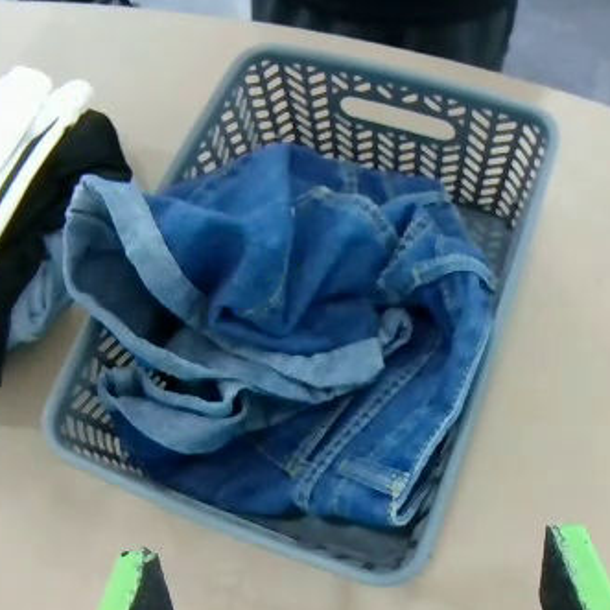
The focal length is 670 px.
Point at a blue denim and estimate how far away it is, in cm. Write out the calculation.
Pixel: (251, 257)
Edge pixels: (93, 315), (484, 348)
Span in pixels = √((484 - 93)² + (348 - 315)²) = 392 px
Physical span ≈ 20.6 cm
Distance from the camera = focal length × physical span / span in pixels = 670 × 20.6 / 392 = 35.2 cm
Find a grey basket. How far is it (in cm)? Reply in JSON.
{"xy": [489, 146], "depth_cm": 43.9}
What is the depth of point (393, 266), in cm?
39.7
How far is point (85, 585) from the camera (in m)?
0.435
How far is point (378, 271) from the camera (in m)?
0.412
